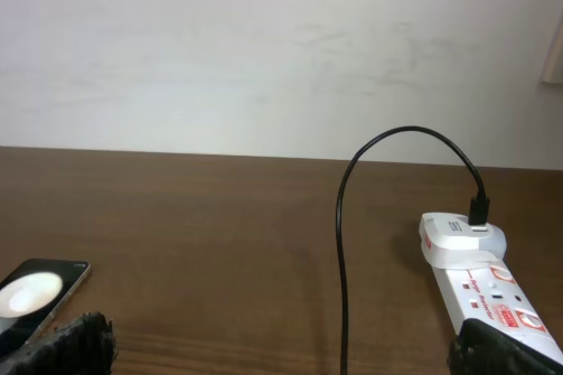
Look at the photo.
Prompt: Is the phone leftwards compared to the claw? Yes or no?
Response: Yes.

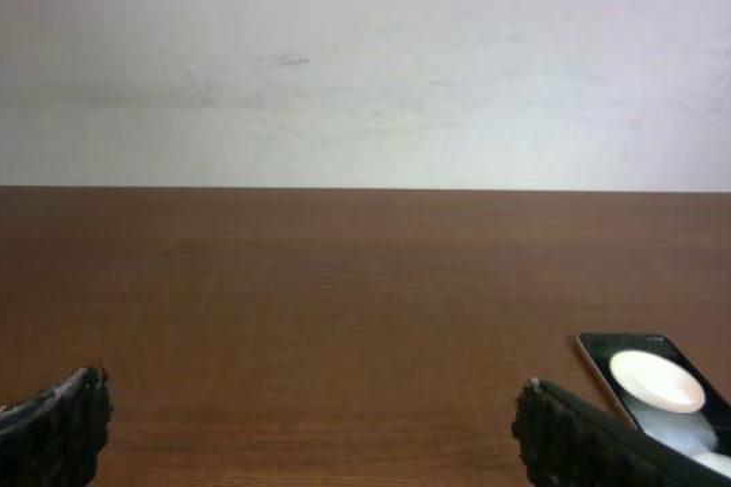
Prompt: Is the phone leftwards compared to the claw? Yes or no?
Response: No.

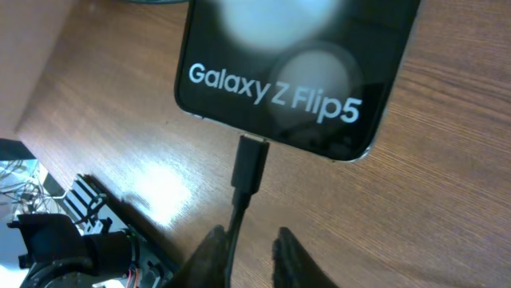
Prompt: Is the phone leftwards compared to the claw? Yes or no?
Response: No.

